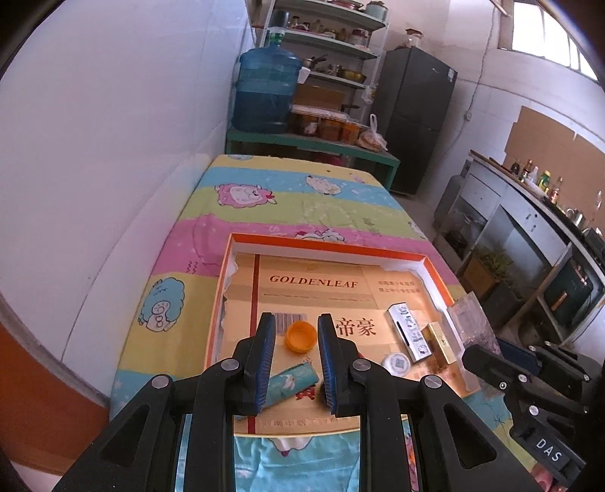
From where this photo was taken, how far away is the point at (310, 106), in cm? 92.2
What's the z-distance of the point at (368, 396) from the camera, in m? 0.063
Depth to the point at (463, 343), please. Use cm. 12.4
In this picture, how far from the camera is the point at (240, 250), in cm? 30.5
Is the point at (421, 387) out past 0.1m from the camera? no
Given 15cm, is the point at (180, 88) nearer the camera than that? no
